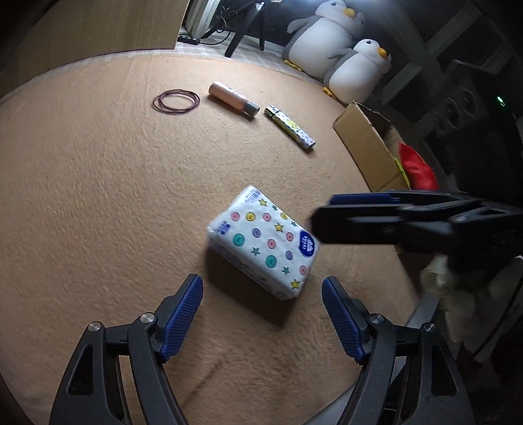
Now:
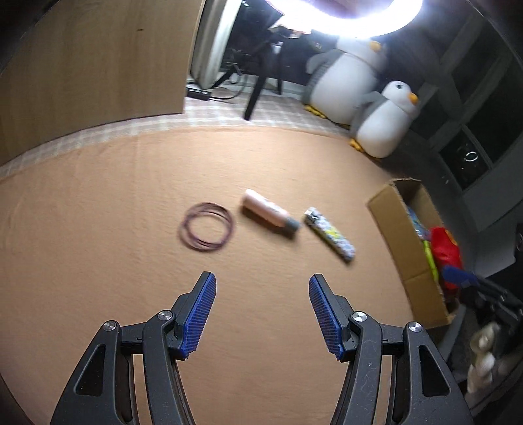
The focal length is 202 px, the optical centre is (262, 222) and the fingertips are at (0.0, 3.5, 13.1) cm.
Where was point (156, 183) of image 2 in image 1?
[143, 80]
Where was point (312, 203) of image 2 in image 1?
[275, 105]
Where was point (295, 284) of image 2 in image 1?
[249, 149]
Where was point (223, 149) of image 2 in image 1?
[202, 68]
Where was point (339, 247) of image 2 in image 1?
[297, 135]
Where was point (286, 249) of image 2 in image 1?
[244, 125]
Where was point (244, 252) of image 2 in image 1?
[204, 118]
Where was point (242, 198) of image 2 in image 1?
[210, 87]
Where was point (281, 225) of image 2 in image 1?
[241, 107]
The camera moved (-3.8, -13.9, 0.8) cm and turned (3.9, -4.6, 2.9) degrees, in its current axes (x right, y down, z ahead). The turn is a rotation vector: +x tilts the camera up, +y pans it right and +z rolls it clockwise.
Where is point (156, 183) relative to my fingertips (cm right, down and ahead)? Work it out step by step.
Same point in image 1: (143, 80)
Lens distortion: too large to triangulate
Depth ~ 22.0 cm
Right of the camera ~ -12.9 cm
Down from the camera ~ -4.8 cm
Offset = (right, down, depth) - fingertips = (-12.9, -4.8, 22.0) - (0.0, 3.5, 13.1) = (-12.9, -8.3, 8.9) cm
Between the fingers? no
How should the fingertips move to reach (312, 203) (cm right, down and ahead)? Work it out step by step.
Same point in image 1: (275, 105)
Lens distortion: too large to triangulate
Depth ~ 28.9 cm
Right of the camera ~ 7.4 cm
Down from the camera ~ -2.9 cm
Offset = (right, down, depth) - fingertips = (7.4, -2.9, 28.9) - (0.0, 3.5, 13.1) = (7.4, -6.4, 15.8) cm
Between the fingers? no
